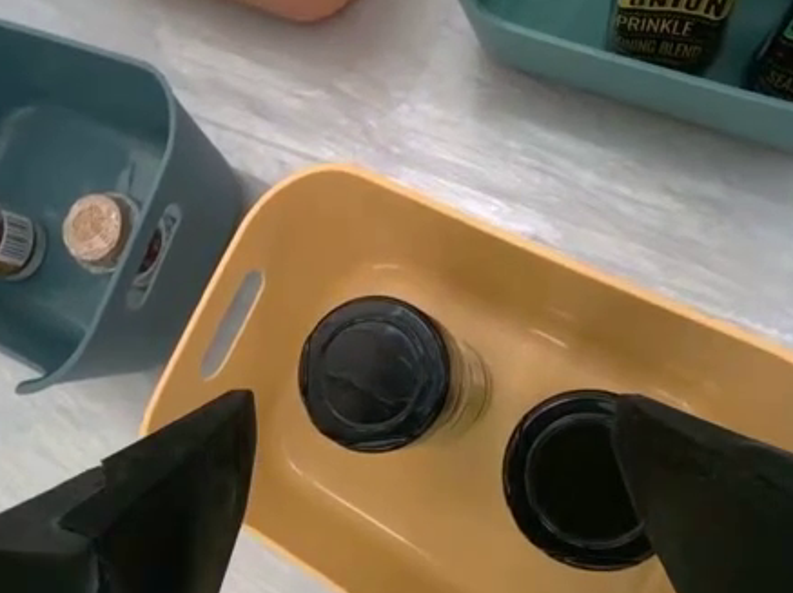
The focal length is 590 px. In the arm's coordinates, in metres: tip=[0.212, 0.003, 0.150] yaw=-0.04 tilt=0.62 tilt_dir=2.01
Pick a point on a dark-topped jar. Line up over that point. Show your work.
Dark-topped jar: at (394, 378)
Spot straight below the gripper: (515, 418)
Offset right in the image ≈ -0.021 m
Offset up in the image ≈ 0.010 m
Image right, in the arm's axes = (cos(yaw), sin(yaw)) = (cos(-0.04), sin(-0.04)) = (0.999, -0.040)
Image up, in the arm's axes = (-sin(yaw), cos(yaw)) = (0.040, 0.999)
Move = offset right * image right + offset up * image up = -0.021 * (0.999, -0.040) + 0.010 * (0.040, 0.999) = (-0.021, 0.011) m
New position = tip + move = (0.212, 0.003) + (-0.021, 0.011) = (0.191, 0.014) m
Distance to move = sqrt((-0.021)^2 + 0.011^2) = 0.024 m
Already lined up (within 0.02 m)? 0.024 >= 0.02, so no
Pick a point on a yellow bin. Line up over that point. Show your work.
Yellow bin: at (389, 519)
Spot straight below the gripper: (515, 418)
Offset right in the image ≈ -0.054 m
Offset up in the image ≈ -0.043 m
Image right, in the arm's axes = (cos(yaw), sin(yaw)) = (cos(-0.04), sin(-0.04)) = (0.999, -0.040)
Image up, in the arm's axes = (-sin(yaw), cos(yaw)) = (0.040, 0.999)
Move = offset right * image right + offset up * image up = -0.054 * (0.999, -0.040) + (-0.043) * (0.040, 0.999) = (-0.056, -0.041) m
New position = tip + move = (0.212, 0.003) + (-0.056, -0.041) = (0.156, -0.038) m
Distance to move = sqrt((-0.056)^2 + (-0.041)^2) = 0.069 m
Already lined up (within 0.02 m)? 0.069 >= 0.02, so no
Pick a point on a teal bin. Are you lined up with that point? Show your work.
Teal bin: at (39, 122)
Spot straight below the gripper: (515, 418)
Offset right in the image ≈ -0.270 m
Offset up in the image ≈ 0.173 m
Image right, in the arm's axes = (cos(yaw), sin(yaw)) = (cos(-0.04), sin(-0.04)) = (0.999, -0.040)
Image up, in the arm's axes = (-sin(yaw), cos(yaw)) = (0.040, 0.999)
Move = offset right * image right + offset up * image up = -0.270 * (0.999, -0.040) + 0.173 * (0.040, 0.999) = (-0.263, 0.184) m
New position = tip + move = (0.212, 0.003) + (-0.263, 0.184) = (-0.051, 0.187) m
Distance to move = sqrt((-0.263)^2 + 0.184^2) = 0.321 m
Lined up (within 0.02 m)? 0.321 >= 0.02, so no
